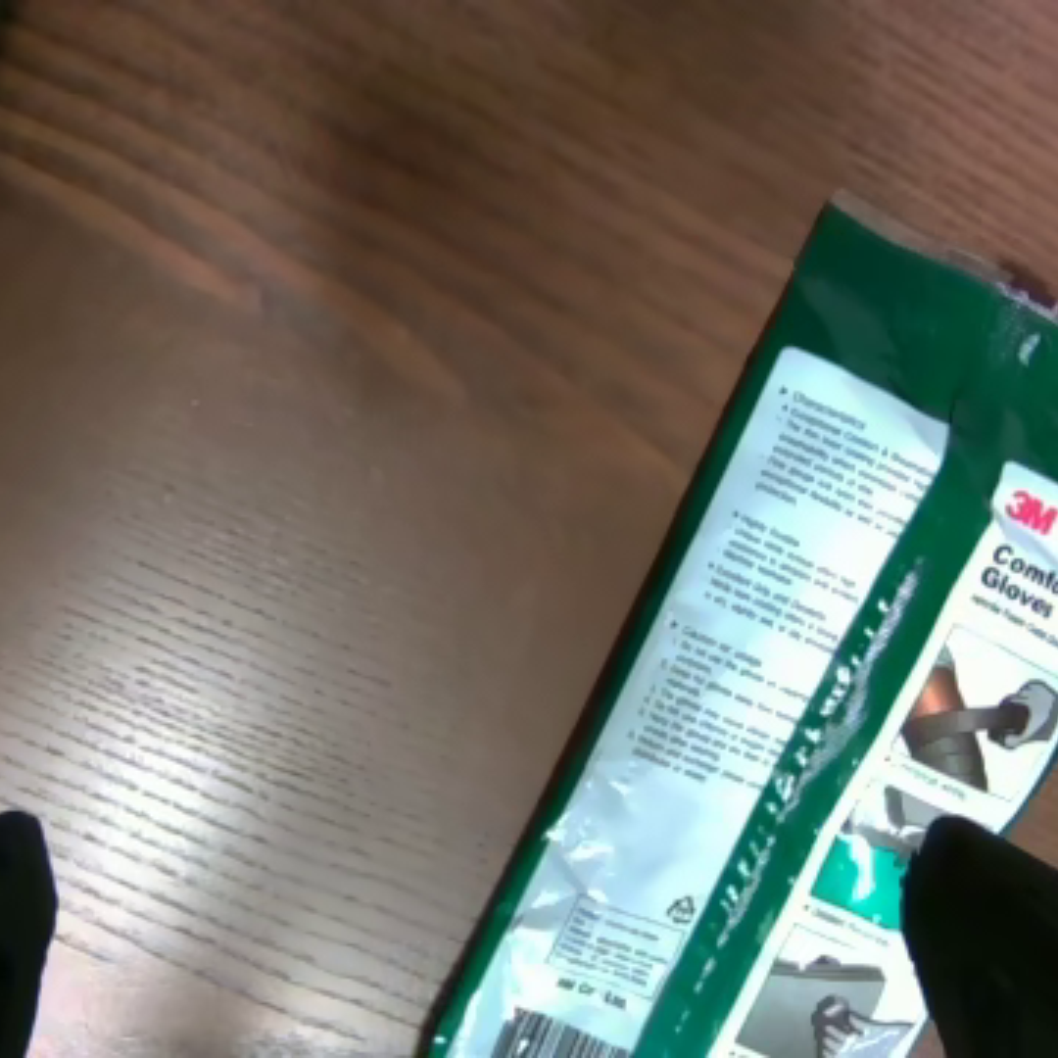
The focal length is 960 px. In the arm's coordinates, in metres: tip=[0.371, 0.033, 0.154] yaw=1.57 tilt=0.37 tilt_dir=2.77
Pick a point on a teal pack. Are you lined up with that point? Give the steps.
Teal pack: at (938, 512)
Where the gripper would land: (382, 592)
Error right in the image ≈ 0.148 m
Error up in the image ≈ 0.022 m
Image right, in the arm's axes = (cos(yaw), sin(yaw)) = (cos(1.57), sin(1.57)) = (0.001, 1.000)
Image up, in the arm's axes = (-sin(yaw), cos(yaw)) = (-1.000, 0.001)
Move = error right × image right + error up × image up = 0.148 × (0.001, 1.000) + 0.022 × (-1.000, 0.001) = (-0.022, 0.148) m
New position = tip + move = (0.371, 0.033) + (-0.022, 0.148) = (0.349, 0.181) m
Distance to move = √((-0.022)² + 0.148²) = 0.150 m
Lined up (within 0.02 m)? 0.150 ≥ 0.02, so no
